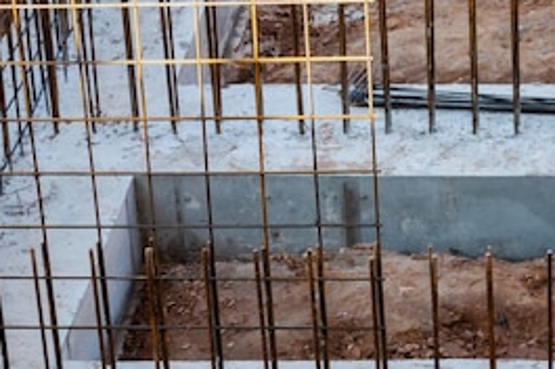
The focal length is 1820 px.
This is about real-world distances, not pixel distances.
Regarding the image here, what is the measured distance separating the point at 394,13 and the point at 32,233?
4.22 m

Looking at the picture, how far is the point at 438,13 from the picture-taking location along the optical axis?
11.2 metres

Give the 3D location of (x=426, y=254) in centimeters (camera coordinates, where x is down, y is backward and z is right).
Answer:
(31, -810, 66)

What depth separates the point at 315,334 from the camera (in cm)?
595

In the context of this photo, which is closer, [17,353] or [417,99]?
[17,353]

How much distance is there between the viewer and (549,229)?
8.08 meters

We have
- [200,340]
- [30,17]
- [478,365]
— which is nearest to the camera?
[478,365]

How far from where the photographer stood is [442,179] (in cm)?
801

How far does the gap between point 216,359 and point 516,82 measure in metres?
2.55

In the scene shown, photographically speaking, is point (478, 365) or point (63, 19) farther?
point (63, 19)

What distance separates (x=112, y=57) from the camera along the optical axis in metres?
9.21

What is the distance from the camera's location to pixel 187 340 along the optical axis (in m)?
7.67

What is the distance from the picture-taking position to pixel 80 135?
858 centimetres

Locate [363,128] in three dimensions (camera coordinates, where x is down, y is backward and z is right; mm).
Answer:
(-260, -8556, 403)

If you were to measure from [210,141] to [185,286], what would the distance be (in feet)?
2.52

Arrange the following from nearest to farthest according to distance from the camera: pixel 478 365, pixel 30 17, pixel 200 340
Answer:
pixel 478 365, pixel 200 340, pixel 30 17

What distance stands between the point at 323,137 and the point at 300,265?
0.66 m

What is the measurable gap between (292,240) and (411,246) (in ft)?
1.80

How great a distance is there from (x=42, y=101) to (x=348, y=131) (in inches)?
59.8

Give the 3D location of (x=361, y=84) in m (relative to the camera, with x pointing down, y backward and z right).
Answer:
(-0.49, -9.04, 0.42)

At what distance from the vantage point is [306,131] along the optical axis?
28.1 ft

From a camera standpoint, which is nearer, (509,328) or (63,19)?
(509,328)

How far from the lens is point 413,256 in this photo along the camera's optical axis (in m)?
8.09
